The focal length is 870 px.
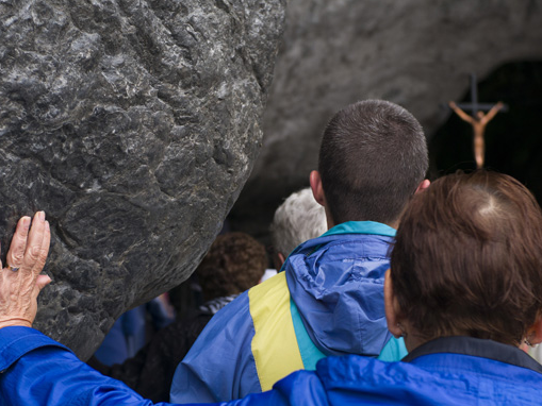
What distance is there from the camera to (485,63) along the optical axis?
7.23 meters

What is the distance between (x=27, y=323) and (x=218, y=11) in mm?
666

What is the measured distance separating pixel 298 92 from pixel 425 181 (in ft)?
15.2

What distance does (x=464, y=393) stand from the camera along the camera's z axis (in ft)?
2.82

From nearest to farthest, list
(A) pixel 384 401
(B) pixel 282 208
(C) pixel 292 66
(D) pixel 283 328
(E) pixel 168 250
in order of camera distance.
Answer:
(A) pixel 384 401
(D) pixel 283 328
(E) pixel 168 250
(B) pixel 282 208
(C) pixel 292 66

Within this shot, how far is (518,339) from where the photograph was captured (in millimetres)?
955

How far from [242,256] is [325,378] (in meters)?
1.40

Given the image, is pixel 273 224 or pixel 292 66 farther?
pixel 292 66

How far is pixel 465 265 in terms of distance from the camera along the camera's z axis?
917 mm

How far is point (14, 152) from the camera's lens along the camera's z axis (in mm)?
1333

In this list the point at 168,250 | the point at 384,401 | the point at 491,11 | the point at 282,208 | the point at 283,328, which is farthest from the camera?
the point at 491,11

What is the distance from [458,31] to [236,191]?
532cm

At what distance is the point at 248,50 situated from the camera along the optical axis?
1.72 m

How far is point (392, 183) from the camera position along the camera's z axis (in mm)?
1413

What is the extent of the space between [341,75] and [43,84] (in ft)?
16.2

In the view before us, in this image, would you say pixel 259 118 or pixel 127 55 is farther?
pixel 259 118

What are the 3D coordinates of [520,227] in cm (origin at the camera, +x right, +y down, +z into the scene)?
(26, 3, 93)

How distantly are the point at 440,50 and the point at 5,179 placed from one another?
5853 mm

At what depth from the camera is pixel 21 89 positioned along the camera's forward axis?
132 cm

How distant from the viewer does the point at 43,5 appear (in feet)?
4.42

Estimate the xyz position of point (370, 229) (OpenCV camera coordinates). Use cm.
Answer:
(15, 4, 137)

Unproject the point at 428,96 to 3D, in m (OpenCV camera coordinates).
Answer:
(1.27, -0.86, 7.15)

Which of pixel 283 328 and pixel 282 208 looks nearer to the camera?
pixel 283 328
